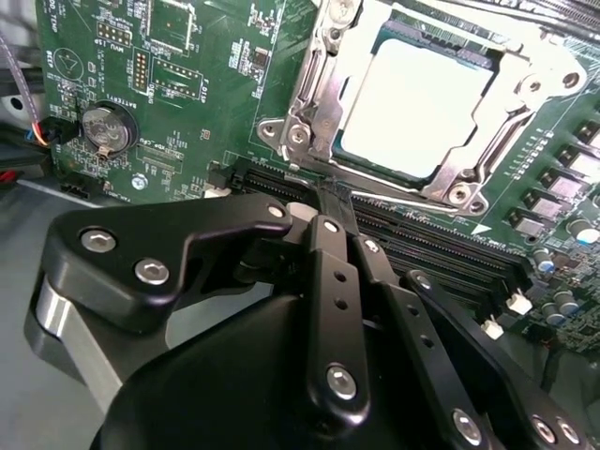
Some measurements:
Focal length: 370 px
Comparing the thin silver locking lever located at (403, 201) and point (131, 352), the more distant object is the thin silver locking lever located at (403, 201).
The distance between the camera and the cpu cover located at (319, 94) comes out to 0.134 metres.
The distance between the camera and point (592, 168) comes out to 0.135 metres.
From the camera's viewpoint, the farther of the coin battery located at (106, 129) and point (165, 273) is the coin battery located at (106, 129).
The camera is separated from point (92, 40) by 0.141 metres.
